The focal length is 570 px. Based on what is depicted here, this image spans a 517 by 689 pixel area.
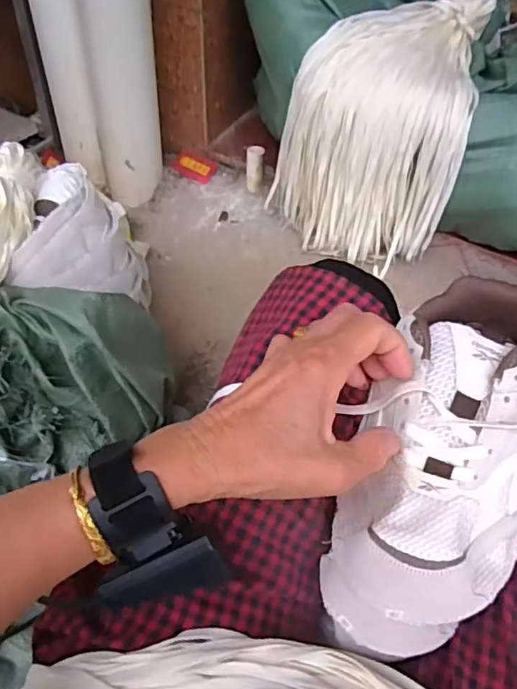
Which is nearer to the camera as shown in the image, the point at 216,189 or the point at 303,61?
the point at 303,61

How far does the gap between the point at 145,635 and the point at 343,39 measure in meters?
0.808

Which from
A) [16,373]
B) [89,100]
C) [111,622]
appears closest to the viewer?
[111,622]

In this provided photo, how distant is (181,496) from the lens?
281 millimetres

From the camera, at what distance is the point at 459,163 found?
0.834m

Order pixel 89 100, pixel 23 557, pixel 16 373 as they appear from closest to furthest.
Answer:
pixel 23 557 < pixel 16 373 < pixel 89 100

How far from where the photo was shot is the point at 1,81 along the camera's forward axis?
4.416 feet

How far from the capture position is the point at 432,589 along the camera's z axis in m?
0.305

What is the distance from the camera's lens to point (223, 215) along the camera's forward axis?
1059mm

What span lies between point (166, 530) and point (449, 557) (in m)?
0.155

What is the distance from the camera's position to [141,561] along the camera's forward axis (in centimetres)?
29.5

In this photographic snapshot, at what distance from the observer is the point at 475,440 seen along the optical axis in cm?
32.9

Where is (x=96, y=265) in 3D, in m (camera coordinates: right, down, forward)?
(-0.207, -0.097, 0.714)

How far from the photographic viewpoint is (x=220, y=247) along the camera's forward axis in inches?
40.55

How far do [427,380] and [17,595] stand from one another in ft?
0.828

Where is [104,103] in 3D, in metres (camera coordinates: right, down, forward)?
(-0.271, -0.418, 0.999)

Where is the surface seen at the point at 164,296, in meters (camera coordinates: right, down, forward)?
(-0.167, -0.081, 0.992)

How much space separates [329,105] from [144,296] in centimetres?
39.7

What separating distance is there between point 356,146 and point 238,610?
0.690m

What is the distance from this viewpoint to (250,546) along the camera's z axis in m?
0.351

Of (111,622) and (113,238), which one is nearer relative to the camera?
(111,622)

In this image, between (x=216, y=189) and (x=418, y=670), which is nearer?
(x=418, y=670)

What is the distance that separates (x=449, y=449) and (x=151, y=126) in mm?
896
